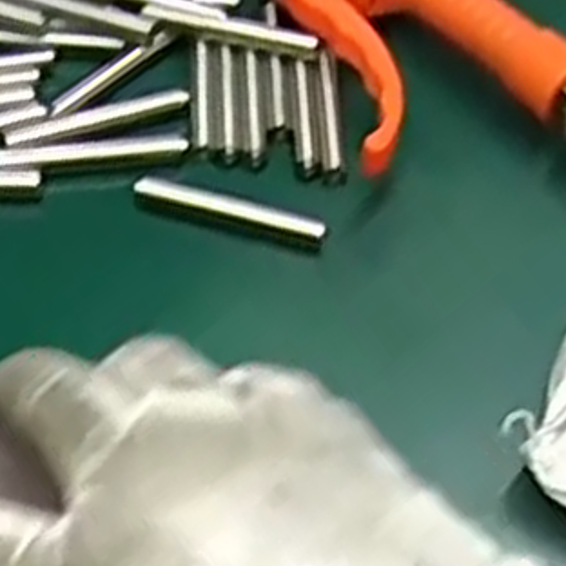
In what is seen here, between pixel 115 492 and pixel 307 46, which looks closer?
pixel 115 492

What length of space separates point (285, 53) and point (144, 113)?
0.168 ft

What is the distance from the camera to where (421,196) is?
1.350 ft

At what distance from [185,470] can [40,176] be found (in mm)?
174

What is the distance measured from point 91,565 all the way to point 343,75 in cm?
22.6

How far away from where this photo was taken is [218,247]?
0.396m

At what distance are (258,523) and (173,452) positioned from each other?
0.076 feet

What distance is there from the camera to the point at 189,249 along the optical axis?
39.6cm

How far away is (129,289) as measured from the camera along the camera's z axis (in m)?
0.393

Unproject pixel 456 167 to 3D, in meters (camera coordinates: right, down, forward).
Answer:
(0.054, -0.036, 0.417)

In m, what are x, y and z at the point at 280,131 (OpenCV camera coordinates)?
(-0.001, -0.047, 0.417)

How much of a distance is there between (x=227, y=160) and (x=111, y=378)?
14.5 centimetres

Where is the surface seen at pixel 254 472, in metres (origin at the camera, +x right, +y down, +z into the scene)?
(-0.005, 0.036, 0.253)

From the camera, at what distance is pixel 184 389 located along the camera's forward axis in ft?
0.895

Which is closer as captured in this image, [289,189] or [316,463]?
[316,463]

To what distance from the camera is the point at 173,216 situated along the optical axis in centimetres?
39.9

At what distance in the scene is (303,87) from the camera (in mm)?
428

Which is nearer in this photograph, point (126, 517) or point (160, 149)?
point (126, 517)

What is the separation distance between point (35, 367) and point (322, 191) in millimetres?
141

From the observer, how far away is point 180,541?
241 millimetres

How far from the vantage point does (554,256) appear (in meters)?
0.401

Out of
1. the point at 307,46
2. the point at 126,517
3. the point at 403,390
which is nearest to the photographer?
the point at 126,517

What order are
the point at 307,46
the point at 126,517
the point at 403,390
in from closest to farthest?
the point at 126,517, the point at 403,390, the point at 307,46
